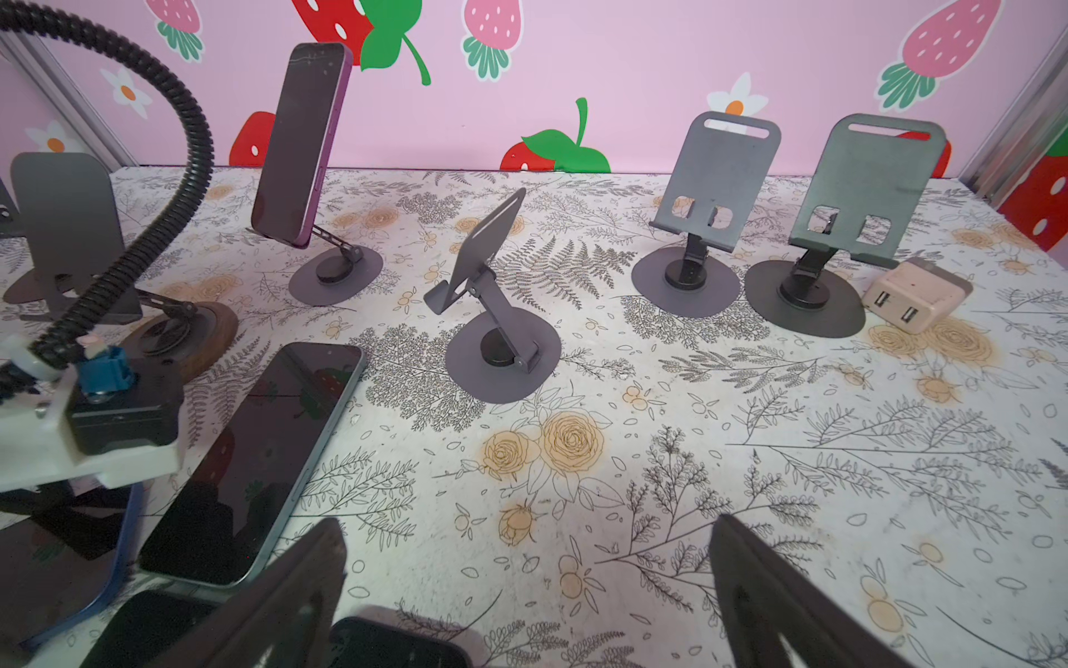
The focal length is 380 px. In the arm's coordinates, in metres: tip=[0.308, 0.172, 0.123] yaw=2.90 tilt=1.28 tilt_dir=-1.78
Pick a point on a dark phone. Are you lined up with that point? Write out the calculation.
Dark phone: pixel (87, 544)
Going straight down, the gripper lands at: (543, 630)
Error right in the picture ≈ -0.255 m
Error up in the picture ≈ 0.039 m
Picture right, in the arm's axes = (cos(yaw), sin(yaw)) = (cos(2.90), sin(2.90)) = (-0.971, 0.239)
Picture up, in the arm's axes = (-sin(yaw), cos(yaw)) = (-0.239, -0.971)
Move = error right · picture right + error up · picture up = -0.255 · (-0.971, 0.239) + 0.039 · (-0.239, -0.971) = (0.238, -0.099) m
Target = tip + move = (0.308, 0.172) + (0.238, -0.099) = (0.546, 0.073) m
Length of the move = √(0.238² + (-0.099)²) = 0.258 m
Lined up (within 0.02 m)? 0.258 ≥ 0.02, so no
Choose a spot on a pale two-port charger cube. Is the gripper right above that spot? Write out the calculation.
Pale two-port charger cube: pixel (918, 293)
Going straight down, the gripper lands at: (543, 630)
Error right in the picture ≈ 0.264 m
Error up in the picture ≈ 0.164 m
Picture right, in the arm's axes = (cos(yaw), sin(yaw)) = (cos(2.90), sin(2.90)) = (-0.971, 0.239)
Picture up, in the arm's axes = (-sin(yaw), cos(yaw)) = (-0.239, -0.971)
Move = error right · picture right + error up · picture up = 0.264 · (-0.971, 0.239) + 0.164 · (-0.239, -0.971) = (-0.296, -0.096) m
Target = tip + move = (0.308, 0.172) + (-0.296, -0.096) = (0.012, 0.076) m
Length of the move = √((-0.296)² + (-0.096)²) = 0.311 m
Lined up (within 0.02 m)? 0.311 ≥ 0.02, so no
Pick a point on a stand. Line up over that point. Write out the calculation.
Stand: pixel (725, 161)
Going straight down, the gripper lands at: (543, 630)
Error right in the picture ≈ 0.138 m
Error up in the picture ≈ 0.226 m
Picture right, in the arm's axes = (cos(yaw), sin(yaw)) = (cos(2.90), sin(2.90)) = (-0.971, 0.239)
Picture up, in the arm's axes = (-sin(yaw), cos(yaw)) = (-0.239, -0.971)
Move = error right · picture right + error up · picture up = 0.138 · (-0.971, 0.239) + 0.226 · (-0.239, -0.971) = (-0.188, -0.186) m
Target = tip + move = (0.308, 0.172) + (-0.188, -0.186) = (0.120, -0.014) m
Length of the move = √((-0.188)² + (-0.186)²) = 0.264 m
Already lined up (within 0.02 m)? 0.264 ≥ 0.02, so no
